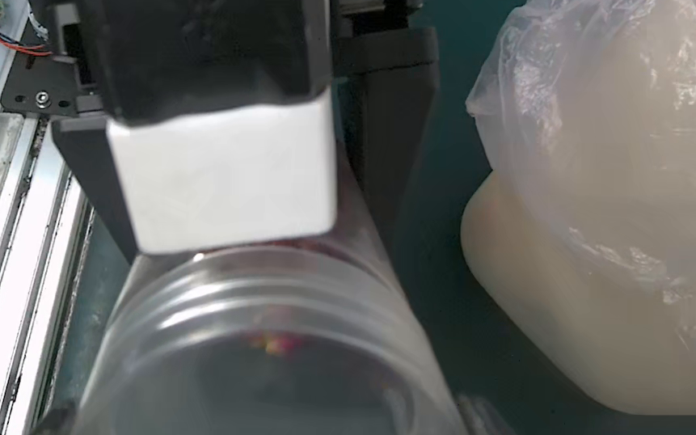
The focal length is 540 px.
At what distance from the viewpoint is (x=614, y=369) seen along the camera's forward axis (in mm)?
384

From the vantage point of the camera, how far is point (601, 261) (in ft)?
0.89

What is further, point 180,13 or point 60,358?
point 60,358

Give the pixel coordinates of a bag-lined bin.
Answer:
(640, 323)

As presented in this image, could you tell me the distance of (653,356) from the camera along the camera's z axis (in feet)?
1.14

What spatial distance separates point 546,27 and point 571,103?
0.04 meters

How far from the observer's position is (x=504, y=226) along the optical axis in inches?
14.96

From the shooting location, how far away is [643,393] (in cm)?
38.9

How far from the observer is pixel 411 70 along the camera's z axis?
0.15m

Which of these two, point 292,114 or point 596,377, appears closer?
point 292,114

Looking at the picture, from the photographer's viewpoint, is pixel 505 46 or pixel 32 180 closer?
pixel 505 46

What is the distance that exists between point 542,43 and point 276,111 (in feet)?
0.75

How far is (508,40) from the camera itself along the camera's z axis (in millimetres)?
279

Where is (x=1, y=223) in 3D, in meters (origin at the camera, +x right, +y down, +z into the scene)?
(-0.257, 0.005, 0.374)

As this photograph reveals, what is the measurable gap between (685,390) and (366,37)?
1.034 ft

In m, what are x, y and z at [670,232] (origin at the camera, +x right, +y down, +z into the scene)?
(0.126, 0.002, 0.246)

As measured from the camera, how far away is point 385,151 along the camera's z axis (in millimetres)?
158

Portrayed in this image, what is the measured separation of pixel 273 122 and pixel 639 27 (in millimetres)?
210
